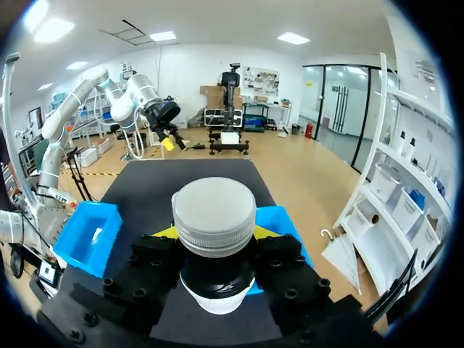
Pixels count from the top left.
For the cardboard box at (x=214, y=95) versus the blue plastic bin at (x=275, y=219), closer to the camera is the blue plastic bin.
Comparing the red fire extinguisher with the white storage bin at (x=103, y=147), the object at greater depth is the red fire extinguisher.
